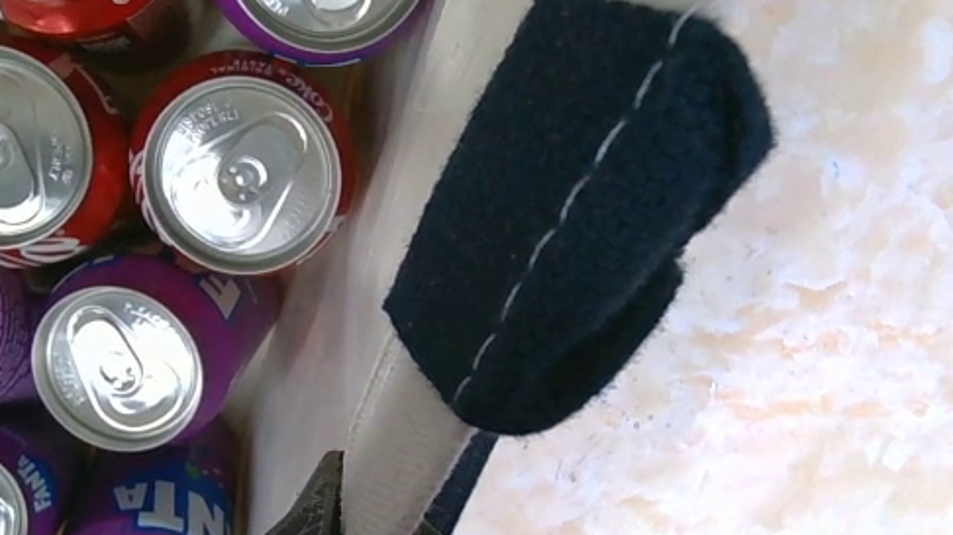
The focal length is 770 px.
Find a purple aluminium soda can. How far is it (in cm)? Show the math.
Pixel: (150, 534)
Endpoints: (71, 517), (234, 517)
Apparent size = 234 - 71 = 163 px
Physical size ≈ 5.8 cm
Depth = focal length · physical size / apparent size = 770 · 5.8 / 163 = 27.4 cm
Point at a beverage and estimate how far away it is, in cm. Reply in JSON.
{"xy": [6, 138], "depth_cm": 20.7}
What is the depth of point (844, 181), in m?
0.331
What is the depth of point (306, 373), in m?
0.273
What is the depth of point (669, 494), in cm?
38.7
